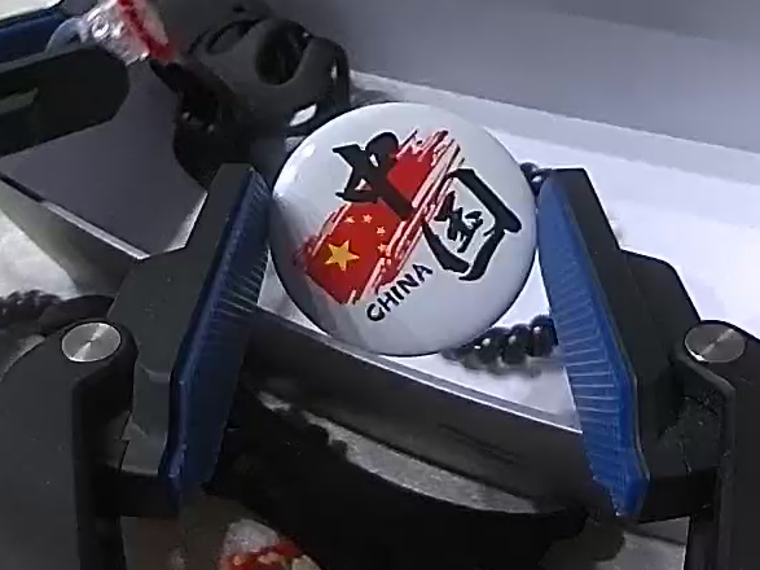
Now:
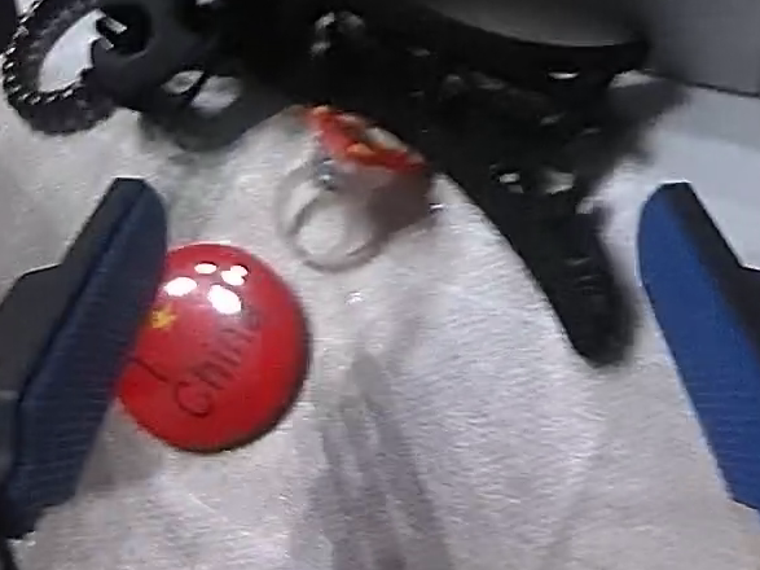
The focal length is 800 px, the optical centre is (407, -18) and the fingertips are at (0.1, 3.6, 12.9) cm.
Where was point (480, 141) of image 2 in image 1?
out of view
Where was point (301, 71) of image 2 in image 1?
[227, 481]
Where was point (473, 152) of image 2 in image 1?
out of view
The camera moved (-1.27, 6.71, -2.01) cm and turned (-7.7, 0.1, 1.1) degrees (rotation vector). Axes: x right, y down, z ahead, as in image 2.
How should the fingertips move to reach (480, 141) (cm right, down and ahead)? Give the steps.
Match in image 1: out of view, so can't triangulate
Depth by eye: about 15.0 cm
Right of the camera = (x - centre x) * depth / focal length = (480 - 407) * 15.0 / 800 = 1.4 cm
Down from the camera = (y - centre y) * depth / focal length = (141 - (-18)) * 15.0 / 800 = 3.0 cm
From the fingertips = (right, down, depth) - fingertips = (1.4, 3.0, 15.0) - (0.1, 3.6, 12.9) = (1.3, -0.6, 2.1) cm
Would closing now pinch that exact spot? no
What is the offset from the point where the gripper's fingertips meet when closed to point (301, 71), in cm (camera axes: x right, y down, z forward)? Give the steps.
Match in image 1: (227, 481)
Lens distortion: too large to triangulate
Depth by eye: about 17.0 cm
Right of the camera = (x - centre x) * depth / focal length = (301 - 407) * 17.0 / 800 = -2.3 cm
Down from the camera = (y - centre y) * depth / focal length = (71 - (-18)) * 17.0 / 800 = 1.9 cm
From the fingertips = (right, down, depth) - fingertips = (-2.3, 1.9, 17.0) - (0.1, 3.6, 12.9) = (-2.4, -1.7, 4.1) cm
Would closing now pinch that exact spot? no
